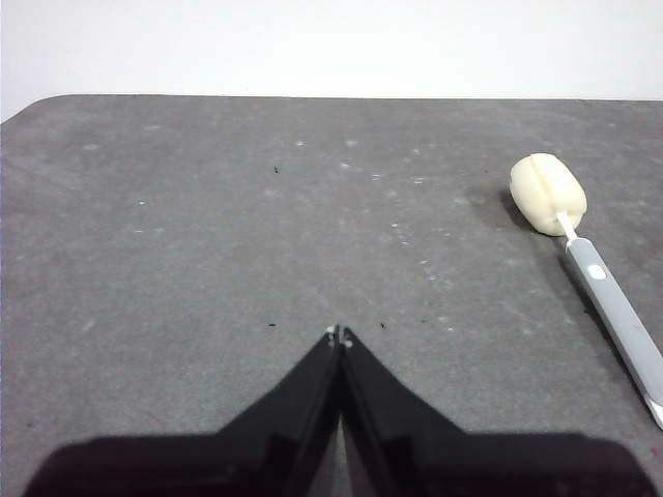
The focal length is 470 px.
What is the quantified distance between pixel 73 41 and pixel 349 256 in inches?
22.43

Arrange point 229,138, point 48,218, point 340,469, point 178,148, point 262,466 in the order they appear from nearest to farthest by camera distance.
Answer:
1. point 262,466
2. point 340,469
3. point 48,218
4. point 178,148
5. point 229,138

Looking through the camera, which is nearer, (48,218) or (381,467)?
(381,467)

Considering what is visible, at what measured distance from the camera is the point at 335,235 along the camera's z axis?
0.403 metres

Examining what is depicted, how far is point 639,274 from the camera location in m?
0.374

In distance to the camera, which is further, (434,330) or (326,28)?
(326,28)

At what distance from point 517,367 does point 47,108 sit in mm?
678

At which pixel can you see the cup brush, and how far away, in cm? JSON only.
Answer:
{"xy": [591, 264], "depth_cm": 34.5}

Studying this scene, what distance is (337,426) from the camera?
5.01 inches

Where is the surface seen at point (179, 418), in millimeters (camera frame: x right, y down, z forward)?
(-83, 88, 245)

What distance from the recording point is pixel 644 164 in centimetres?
56.7

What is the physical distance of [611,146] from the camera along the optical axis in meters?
0.610

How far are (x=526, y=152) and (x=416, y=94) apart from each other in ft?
0.794

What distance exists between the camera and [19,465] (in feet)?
0.723

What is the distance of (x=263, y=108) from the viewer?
68.9 cm

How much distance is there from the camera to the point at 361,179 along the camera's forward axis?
1.641 feet

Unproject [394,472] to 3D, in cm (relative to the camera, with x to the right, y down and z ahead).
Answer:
(0.8, 3.1, 6.6)
